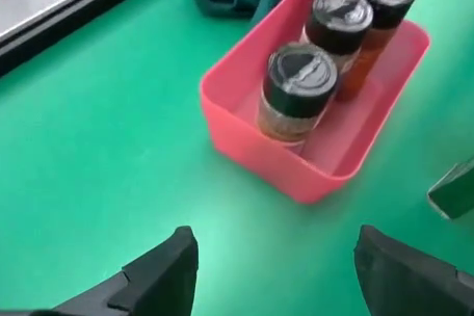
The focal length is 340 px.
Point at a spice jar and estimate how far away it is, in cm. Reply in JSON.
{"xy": [337, 26], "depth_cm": 22.3}
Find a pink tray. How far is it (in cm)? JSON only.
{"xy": [307, 176], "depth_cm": 23.5}
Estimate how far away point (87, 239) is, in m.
0.25
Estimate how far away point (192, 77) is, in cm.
32.8
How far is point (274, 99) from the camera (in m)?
0.21
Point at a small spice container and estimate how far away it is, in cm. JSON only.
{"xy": [299, 80], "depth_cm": 19.9}
